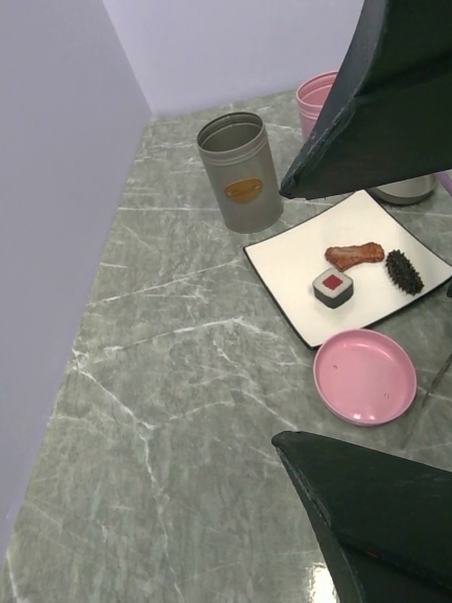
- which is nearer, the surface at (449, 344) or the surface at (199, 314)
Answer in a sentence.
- Of the two, the surface at (449, 344) and the surface at (199, 314), the one nearest the camera is the surface at (449, 344).
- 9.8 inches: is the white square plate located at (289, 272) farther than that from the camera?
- Yes.
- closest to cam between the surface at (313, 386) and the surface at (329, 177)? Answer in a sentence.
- Between the surface at (313, 386) and the surface at (329, 177), the lens is nearest to the surface at (329, 177).
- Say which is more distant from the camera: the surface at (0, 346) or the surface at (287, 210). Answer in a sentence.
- For the surface at (0, 346) versus the surface at (287, 210), the deeper object is the surface at (287, 210).
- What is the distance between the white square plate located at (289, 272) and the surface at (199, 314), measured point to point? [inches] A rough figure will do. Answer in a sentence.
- The estimated distance from the surface at (199, 314) to the white square plate located at (289, 272) is 6 inches.
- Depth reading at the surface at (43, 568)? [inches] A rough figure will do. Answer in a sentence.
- In this image, the depth of the surface at (43, 568) is roughly 18 inches.
